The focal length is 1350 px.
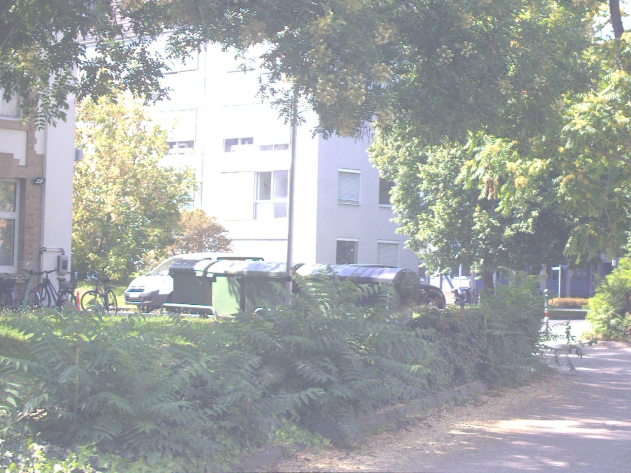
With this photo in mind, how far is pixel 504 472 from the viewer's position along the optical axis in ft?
32.7

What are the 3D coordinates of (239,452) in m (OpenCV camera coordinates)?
(-0.49, 1.39, 8.77)

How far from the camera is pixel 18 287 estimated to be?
29.9 meters

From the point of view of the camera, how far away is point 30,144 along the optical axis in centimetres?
3240

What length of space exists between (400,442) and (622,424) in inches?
129

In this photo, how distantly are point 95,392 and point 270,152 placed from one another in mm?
53784

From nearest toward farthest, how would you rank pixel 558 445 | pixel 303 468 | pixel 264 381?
pixel 303 468
pixel 264 381
pixel 558 445

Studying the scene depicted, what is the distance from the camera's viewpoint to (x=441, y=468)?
32.7 ft

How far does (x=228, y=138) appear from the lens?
208ft

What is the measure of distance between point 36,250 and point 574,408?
20.0m

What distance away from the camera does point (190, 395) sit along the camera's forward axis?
8923 mm

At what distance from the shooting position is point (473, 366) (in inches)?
591

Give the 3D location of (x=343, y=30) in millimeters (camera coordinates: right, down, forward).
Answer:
(227, -1680, 11095)

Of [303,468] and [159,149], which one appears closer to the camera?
[303,468]

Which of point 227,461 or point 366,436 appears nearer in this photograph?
point 227,461

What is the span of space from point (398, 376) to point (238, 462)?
2972mm

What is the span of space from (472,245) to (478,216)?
39.3 inches

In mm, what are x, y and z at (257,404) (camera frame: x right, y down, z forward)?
(-387, 1122, 9081)

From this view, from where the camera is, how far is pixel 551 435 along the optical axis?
12.4 meters

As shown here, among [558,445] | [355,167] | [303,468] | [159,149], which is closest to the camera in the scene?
[303,468]

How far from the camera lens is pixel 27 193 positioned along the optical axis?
32884mm

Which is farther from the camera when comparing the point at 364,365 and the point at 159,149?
the point at 159,149

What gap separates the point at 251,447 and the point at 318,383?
1.50m
